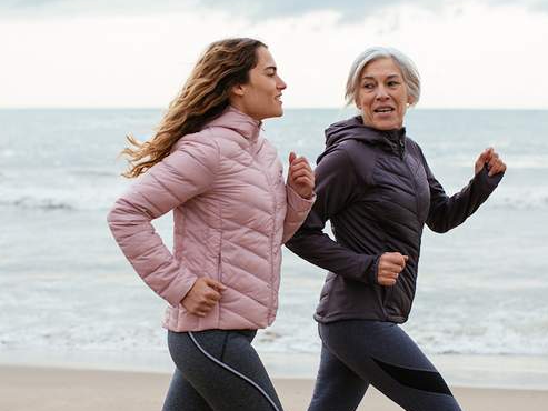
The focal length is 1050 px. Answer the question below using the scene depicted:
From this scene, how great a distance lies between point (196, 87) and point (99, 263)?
35.8 ft

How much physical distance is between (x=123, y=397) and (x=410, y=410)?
3.88 meters

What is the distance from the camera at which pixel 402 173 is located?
11.7ft

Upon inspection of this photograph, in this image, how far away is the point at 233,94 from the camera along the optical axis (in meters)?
3.15

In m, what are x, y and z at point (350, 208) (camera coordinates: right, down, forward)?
(0.26, 0.01, 3.53)

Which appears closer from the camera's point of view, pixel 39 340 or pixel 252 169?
pixel 252 169

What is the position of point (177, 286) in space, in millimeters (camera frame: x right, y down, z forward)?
(-270, 225, 2921)

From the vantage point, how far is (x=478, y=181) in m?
3.93

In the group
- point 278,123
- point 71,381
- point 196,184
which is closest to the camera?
point 196,184

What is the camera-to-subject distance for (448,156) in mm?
40506

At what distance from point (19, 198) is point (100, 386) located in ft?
60.1

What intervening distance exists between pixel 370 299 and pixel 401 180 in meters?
0.42

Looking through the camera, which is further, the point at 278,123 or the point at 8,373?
the point at 278,123

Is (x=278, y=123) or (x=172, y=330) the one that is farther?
(x=278, y=123)

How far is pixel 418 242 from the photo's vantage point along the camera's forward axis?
3.59 metres

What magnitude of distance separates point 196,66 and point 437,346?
21.1 ft

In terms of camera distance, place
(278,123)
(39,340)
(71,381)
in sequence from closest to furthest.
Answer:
(71,381)
(39,340)
(278,123)

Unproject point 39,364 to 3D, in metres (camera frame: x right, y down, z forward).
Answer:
(-1.84, 1.25, 8.20)

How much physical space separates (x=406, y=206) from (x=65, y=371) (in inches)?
196

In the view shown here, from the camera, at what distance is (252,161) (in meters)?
3.08

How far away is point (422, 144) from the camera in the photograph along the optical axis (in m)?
46.6

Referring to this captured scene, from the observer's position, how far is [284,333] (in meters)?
9.41

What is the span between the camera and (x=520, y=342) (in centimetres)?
939
